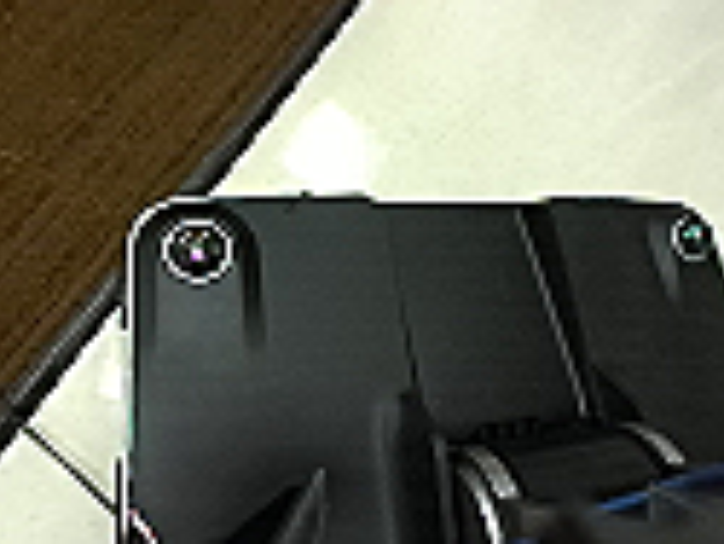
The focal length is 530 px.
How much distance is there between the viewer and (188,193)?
0.754 metres

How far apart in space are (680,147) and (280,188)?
33.00 inches

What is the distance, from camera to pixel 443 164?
895 mm

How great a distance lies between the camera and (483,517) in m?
0.323

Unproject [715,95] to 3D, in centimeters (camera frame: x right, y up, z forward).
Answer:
(78.9, 39.6, 112.0)

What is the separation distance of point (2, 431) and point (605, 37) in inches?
48.21

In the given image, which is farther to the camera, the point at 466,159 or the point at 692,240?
the point at 466,159

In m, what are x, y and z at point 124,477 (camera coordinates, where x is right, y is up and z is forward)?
(-0.167, -0.146, 0.384)

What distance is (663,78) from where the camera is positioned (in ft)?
3.572

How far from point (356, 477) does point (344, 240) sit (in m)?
0.198

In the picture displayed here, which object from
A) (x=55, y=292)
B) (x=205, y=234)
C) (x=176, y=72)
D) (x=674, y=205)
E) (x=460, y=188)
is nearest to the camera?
(x=205, y=234)

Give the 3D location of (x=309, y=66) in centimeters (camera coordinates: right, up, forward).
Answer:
(-8.5, 34.1, 87.8)

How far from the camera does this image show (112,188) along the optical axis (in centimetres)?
73.2

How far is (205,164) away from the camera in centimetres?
77.5

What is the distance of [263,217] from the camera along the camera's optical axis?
1.504 ft

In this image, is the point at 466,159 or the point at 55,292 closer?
the point at 55,292

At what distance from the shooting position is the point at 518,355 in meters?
0.511

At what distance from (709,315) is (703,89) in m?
0.817

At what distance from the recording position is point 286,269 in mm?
447

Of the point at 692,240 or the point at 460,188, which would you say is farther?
the point at 460,188

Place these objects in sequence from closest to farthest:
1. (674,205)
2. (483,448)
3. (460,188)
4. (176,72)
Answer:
(483,448)
(674,205)
(176,72)
(460,188)

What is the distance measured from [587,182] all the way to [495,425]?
0.658 meters

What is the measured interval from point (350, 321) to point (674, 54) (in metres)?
1.102
